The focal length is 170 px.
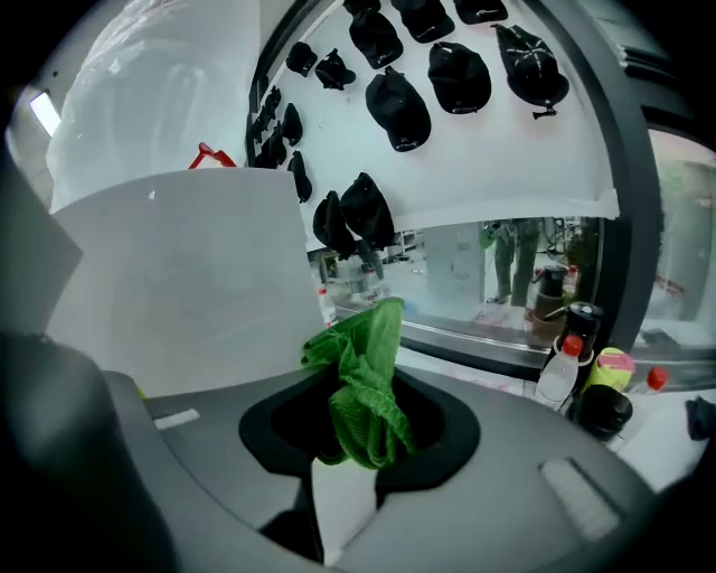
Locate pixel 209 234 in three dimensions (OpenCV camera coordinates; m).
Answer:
(-0.076, -0.025, 0.067)

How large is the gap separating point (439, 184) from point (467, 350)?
1.515 ft

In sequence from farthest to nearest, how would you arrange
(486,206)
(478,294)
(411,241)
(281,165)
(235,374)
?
(281,165) > (411,241) > (478,294) > (486,206) > (235,374)

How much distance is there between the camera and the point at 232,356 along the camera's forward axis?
0.251 ft

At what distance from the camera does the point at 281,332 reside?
0.10 m

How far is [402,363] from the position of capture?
491mm

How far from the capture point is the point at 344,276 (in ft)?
3.45

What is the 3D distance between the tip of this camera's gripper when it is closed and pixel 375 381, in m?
0.03

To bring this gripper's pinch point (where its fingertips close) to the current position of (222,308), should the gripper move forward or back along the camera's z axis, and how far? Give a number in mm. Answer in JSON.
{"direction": "back", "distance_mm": 33}

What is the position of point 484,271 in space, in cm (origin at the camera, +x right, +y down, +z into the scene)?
(36.8, -3.8, 43.3)

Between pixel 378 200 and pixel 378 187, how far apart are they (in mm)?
73

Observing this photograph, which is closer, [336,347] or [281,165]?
[336,347]

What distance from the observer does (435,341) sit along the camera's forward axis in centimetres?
49.0

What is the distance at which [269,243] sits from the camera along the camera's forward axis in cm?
9.1

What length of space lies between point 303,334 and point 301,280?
37mm

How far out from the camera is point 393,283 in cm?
71.6

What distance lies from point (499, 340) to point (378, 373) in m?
0.53

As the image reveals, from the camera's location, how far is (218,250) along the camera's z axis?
0.232ft

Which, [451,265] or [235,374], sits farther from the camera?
[451,265]

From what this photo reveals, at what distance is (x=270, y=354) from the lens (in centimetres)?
9.4

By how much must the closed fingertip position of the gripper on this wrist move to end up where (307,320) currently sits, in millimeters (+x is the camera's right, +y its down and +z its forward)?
(-30, -28, 6)

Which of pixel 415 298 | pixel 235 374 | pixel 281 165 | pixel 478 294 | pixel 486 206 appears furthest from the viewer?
pixel 281 165

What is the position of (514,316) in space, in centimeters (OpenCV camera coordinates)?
(46.7, 9.7, 40.4)

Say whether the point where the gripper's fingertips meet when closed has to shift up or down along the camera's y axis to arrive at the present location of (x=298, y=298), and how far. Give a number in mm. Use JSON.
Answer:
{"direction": "up", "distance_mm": 44}

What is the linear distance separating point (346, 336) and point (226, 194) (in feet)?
0.35

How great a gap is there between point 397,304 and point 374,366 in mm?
38

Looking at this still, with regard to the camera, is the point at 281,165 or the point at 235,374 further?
the point at 281,165
